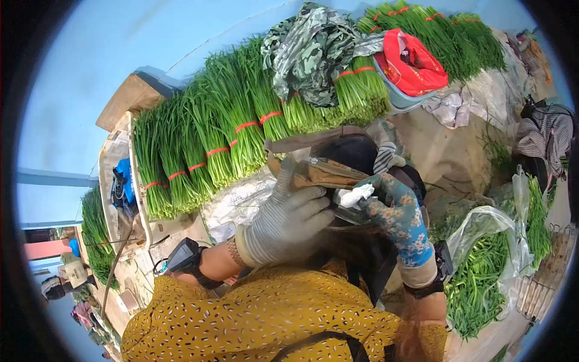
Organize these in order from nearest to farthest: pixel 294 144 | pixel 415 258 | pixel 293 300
pixel 293 300
pixel 415 258
pixel 294 144

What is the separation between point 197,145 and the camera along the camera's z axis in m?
0.646

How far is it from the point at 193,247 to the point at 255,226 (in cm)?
11.1

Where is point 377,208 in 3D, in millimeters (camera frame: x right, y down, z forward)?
(94, 33, 215)

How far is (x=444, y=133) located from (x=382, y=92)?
55.4cm

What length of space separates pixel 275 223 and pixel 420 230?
0.192m

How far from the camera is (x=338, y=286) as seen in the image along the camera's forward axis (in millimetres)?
248

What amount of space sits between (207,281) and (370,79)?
2.240 feet

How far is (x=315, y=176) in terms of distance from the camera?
0.908ft

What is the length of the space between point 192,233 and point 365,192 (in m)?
0.954

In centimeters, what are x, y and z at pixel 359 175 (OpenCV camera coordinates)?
(9.1, -0.9, 28.3)

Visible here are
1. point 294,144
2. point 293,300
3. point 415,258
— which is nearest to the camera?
point 293,300

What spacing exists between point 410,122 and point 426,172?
0.257 m

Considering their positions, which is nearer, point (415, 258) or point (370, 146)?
point (415, 258)

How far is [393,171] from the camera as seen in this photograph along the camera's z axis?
350mm

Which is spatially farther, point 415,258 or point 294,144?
point 294,144

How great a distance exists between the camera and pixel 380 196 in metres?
0.232

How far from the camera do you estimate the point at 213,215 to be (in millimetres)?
832

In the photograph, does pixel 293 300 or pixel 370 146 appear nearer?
pixel 293 300

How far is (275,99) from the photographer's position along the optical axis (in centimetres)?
56.4

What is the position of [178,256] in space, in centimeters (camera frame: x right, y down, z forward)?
(-19.4, 12.0, 22.8)

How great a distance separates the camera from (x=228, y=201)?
0.824 m

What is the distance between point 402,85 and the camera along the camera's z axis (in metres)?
0.503
